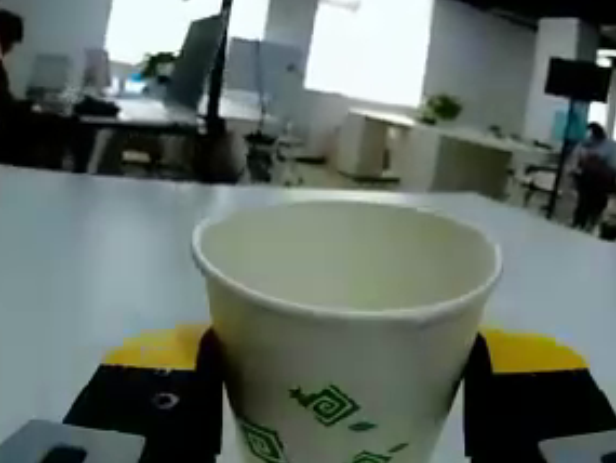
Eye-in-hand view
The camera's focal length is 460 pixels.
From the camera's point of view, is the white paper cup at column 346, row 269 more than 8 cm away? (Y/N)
Y

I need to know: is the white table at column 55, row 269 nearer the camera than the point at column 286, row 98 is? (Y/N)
Y

